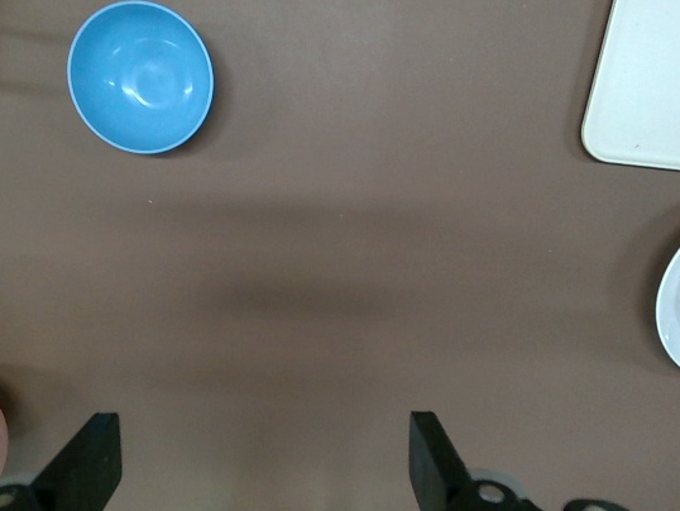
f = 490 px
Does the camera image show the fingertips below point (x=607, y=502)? No.
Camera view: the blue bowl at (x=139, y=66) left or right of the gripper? Left.
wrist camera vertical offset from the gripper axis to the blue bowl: Up 201 millimeters.
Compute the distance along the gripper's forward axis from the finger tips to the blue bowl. 331 millimeters.
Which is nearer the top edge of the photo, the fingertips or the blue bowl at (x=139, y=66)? The blue bowl at (x=139, y=66).
